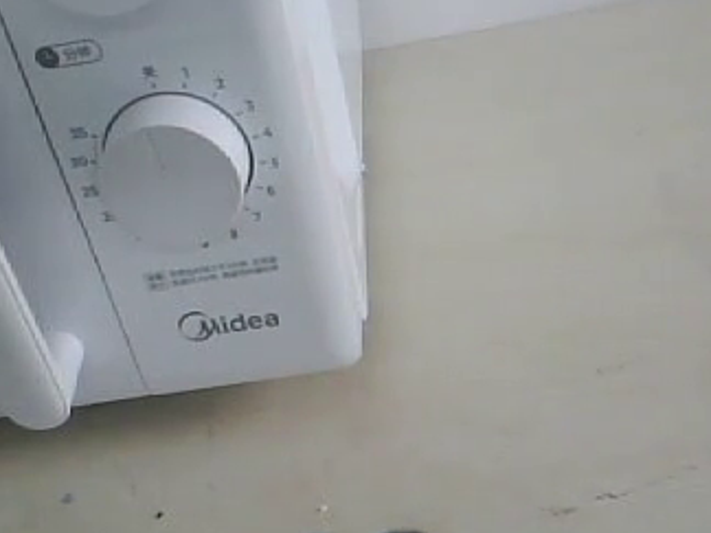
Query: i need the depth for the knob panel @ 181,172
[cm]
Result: About 32.6 cm
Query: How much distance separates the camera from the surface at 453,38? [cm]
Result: About 66.2 cm
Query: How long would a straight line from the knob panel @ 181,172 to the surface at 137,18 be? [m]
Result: About 0.045 m
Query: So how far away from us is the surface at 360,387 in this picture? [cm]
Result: About 40.4 cm
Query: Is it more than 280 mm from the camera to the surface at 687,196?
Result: Yep
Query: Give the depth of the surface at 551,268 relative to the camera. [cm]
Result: About 44.4 cm
